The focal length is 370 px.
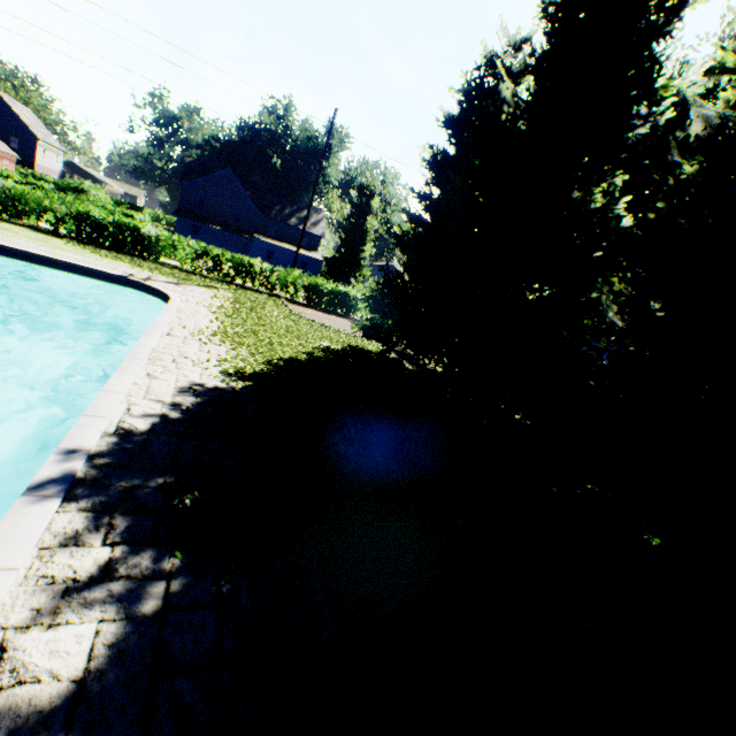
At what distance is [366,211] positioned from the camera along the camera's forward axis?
49094 millimetres

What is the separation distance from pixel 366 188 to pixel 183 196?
25253 millimetres

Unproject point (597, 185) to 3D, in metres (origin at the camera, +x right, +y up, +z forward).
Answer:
(6.01, 4.77, 9.63)

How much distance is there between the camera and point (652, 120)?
9.53 metres

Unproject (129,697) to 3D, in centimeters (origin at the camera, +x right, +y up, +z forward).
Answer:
(-146, -202, 225)

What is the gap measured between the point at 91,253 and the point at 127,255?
7.59 feet

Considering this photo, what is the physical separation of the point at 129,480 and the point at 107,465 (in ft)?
1.18

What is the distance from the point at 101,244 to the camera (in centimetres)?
1964

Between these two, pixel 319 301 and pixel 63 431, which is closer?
pixel 63 431

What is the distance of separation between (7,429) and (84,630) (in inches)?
316

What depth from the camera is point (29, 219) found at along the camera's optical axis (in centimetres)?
1847

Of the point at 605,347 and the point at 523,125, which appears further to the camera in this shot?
the point at 523,125

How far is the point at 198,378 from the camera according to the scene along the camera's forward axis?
7199 mm

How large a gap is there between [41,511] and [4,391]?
8.96 m

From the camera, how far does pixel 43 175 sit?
53656 mm

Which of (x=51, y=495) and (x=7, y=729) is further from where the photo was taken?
(x=51, y=495)

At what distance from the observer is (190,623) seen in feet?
9.12

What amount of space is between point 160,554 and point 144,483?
113 centimetres

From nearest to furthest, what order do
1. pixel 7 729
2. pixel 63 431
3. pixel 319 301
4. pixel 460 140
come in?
pixel 7 729
pixel 63 431
pixel 460 140
pixel 319 301

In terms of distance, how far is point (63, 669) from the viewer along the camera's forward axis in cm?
228

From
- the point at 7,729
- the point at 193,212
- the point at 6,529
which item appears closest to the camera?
the point at 7,729

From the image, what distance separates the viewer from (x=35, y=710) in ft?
6.79

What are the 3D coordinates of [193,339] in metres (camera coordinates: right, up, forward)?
(-4.49, 0.73, 9.48)
